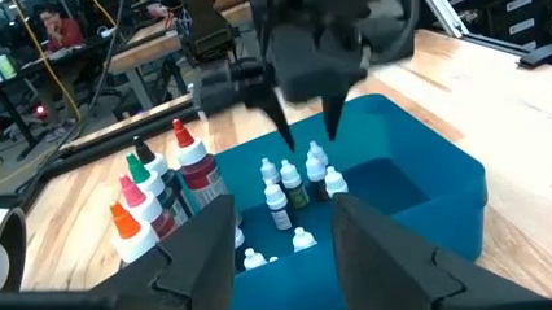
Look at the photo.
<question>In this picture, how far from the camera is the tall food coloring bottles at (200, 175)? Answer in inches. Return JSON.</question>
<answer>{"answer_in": 15.0}</answer>
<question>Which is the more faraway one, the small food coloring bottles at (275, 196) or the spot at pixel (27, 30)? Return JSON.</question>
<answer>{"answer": "spot at pixel (27, 30)"}</answer>
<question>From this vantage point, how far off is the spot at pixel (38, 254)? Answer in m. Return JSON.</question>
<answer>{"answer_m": 0.503}</answer>
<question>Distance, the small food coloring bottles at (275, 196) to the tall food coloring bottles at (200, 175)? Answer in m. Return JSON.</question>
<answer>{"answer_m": 0.071}</answer>
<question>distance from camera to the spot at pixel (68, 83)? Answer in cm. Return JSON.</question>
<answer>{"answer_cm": 334.0}</answer>
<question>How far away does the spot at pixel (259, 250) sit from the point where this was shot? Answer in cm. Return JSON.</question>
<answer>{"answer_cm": 37.8}</answer>
